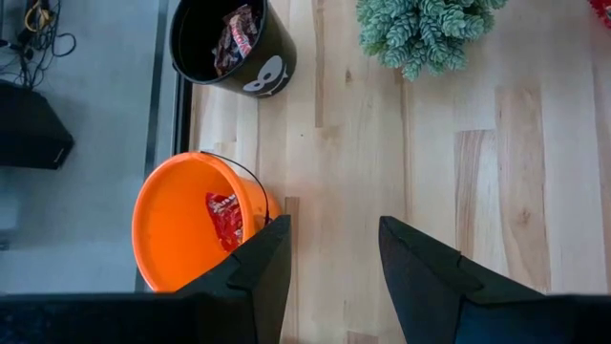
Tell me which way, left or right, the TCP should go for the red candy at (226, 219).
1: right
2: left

2: left

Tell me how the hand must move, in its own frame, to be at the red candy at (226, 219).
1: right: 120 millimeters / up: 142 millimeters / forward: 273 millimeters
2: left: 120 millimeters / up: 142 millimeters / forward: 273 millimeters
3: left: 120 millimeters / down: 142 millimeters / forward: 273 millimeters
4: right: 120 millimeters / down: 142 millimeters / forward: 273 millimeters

3: left: 120 millimeters / down: 142 millimeters / forward: 273 millimeters

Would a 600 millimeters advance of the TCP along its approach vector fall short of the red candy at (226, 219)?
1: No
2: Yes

1: No

